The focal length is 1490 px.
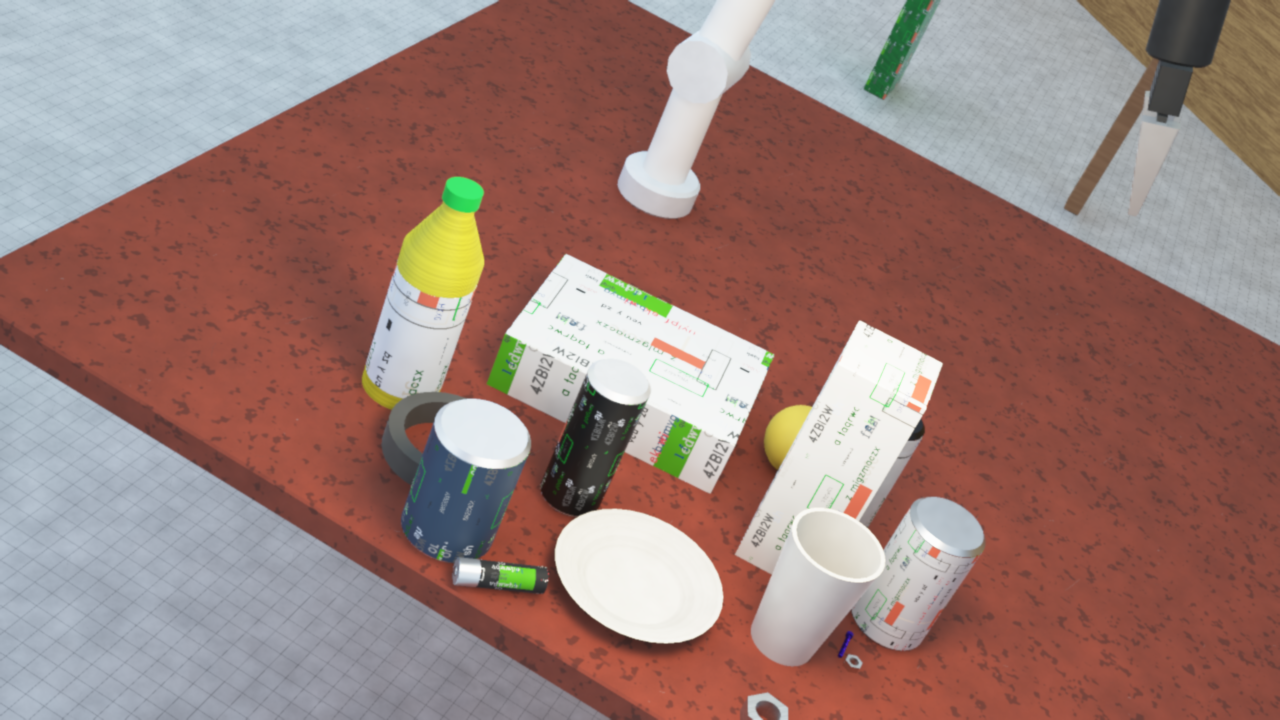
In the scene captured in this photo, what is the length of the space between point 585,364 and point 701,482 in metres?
0.14

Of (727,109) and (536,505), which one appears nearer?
(536,505)

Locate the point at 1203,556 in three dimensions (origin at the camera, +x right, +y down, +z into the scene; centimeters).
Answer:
(56.8, 19.8, 150.5)

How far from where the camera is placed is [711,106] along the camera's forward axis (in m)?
1.60

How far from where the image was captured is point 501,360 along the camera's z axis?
1.31 m

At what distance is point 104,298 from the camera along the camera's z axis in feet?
4.07

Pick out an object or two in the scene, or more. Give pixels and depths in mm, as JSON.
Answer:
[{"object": "can", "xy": [919, 573], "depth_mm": 1184}]

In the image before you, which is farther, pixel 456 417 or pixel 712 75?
pixel 712 75

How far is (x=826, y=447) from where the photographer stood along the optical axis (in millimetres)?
1179

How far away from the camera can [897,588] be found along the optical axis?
120.0 centimetres

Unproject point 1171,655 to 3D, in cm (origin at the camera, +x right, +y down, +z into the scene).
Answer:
(48.5, 26.9, 136.1)

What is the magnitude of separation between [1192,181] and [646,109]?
273.6 centimetres

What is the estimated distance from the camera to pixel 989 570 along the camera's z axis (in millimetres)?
1366

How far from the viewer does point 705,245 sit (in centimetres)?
164.7

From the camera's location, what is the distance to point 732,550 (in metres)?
1.26

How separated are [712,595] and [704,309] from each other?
0.43 metres

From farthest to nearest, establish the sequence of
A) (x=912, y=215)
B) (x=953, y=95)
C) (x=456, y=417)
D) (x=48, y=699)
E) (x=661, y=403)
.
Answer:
1. (x=953, y=95)
2. (x=912, y=215)
3. (x=48, y=699)
4. (x=661, y=403)
5. (x=456, y=417)

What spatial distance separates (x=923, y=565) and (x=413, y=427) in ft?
1.42
